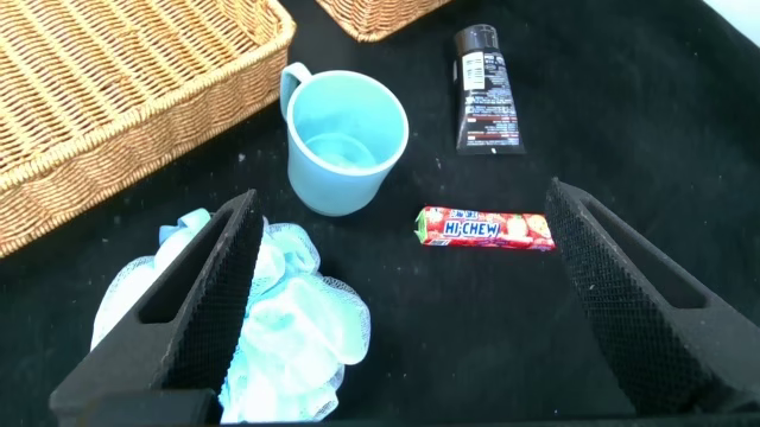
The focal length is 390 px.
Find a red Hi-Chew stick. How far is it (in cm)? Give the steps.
Pixel: (486, 229)
Edges: (484, 246), (486, 212)
Size in the image = sqrt((486 - 484)**2 + (246 - 212)**2) = 34 px
Physical size ~ 2.9 cm
Depth = focal length * physical size / size in the image = 390 * 2.9 / 34 = 33.3 cm
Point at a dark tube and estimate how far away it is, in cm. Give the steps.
Pixel: (485, 104)
Edges: (484, 23), (490, 154)
Size in the image = sqrt((490 - 484)**2 + (154 - 23)**2) = 131 px
Physical size ~ 13.2 cm
Depth = focal length * physical size / size in the image = 390 * 13.2 / 131 = 39.3 cm
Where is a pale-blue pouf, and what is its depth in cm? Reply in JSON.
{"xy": [285, 332], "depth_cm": 19.1}
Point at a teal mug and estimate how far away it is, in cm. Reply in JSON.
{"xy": [344, 138], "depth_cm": 31.3}
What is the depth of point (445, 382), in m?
0.286
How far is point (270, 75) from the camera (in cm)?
31.4
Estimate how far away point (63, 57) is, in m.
0.306
